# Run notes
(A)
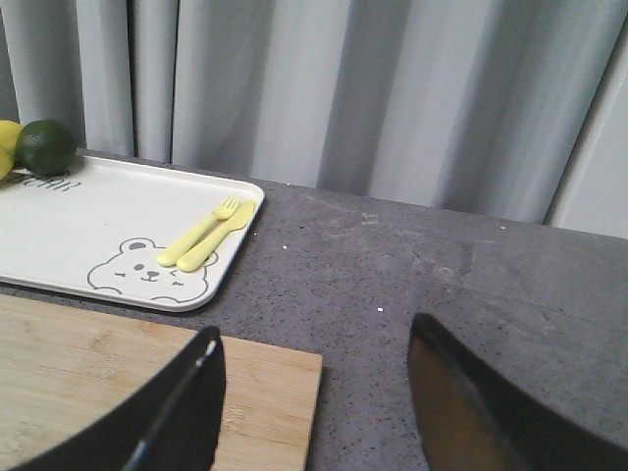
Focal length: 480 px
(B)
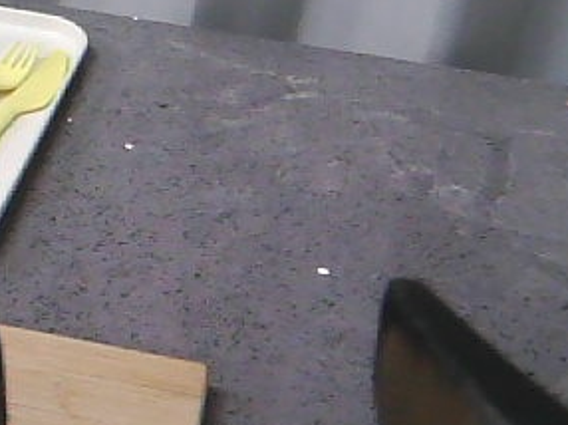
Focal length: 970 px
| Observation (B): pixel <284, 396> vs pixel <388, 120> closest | Pixel <284, 396> |
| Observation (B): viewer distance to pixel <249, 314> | 45.4cm |
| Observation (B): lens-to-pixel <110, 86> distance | 60.3cm |
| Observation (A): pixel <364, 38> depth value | 63.5cm |
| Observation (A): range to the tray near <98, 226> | 54.4cm |
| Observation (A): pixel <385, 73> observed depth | 65.1cm |
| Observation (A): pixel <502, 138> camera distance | 66.8cm |
